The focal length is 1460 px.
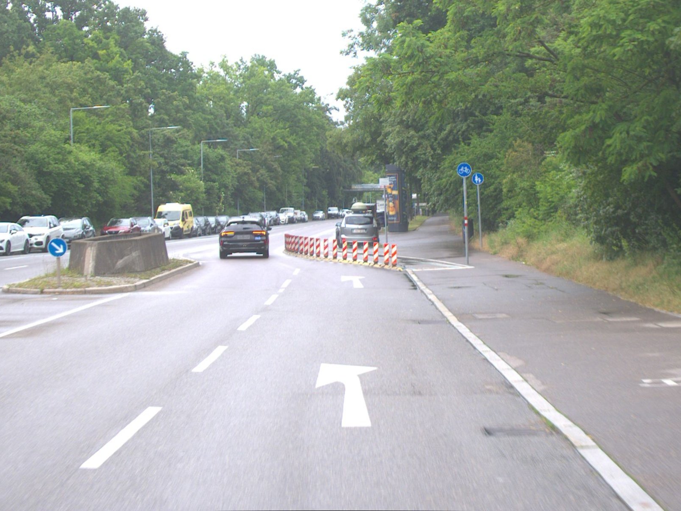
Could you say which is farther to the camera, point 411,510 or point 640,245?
point 640,245

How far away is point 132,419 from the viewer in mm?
11596

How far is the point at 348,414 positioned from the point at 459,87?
16.7 meters

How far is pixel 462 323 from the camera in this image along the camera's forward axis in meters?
23.2

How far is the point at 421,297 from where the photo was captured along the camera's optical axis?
30051mm

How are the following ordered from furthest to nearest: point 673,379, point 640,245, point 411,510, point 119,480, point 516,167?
point 516,167 → point 640,245 → point 673,379 → point 119,480 → point 411,510

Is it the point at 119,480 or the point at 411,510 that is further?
the point at 119,480

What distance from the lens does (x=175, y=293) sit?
3091 cm

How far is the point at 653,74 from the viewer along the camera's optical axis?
26636mm

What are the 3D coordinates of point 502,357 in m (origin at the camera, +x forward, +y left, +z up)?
(16.70, -1.86, -1.16)

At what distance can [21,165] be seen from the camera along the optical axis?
78.9 m

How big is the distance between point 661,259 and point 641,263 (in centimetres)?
91

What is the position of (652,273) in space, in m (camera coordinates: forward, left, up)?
(28.57, -6.10, -0.34)

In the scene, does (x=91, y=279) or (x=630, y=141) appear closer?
(x=630, y=141)

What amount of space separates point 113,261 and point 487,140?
22.3 metres

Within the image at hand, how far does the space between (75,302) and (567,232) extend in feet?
56.4

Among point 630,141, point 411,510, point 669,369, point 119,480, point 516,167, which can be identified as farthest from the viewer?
point 516,167

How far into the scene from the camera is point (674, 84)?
2687 centimetres

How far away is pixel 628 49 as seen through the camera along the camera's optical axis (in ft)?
80.3

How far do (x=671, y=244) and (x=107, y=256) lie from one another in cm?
1336

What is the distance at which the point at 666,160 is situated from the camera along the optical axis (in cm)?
2498

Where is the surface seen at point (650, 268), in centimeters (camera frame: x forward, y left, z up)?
(2950, -627, -26)

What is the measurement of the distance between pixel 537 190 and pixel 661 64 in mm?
18168
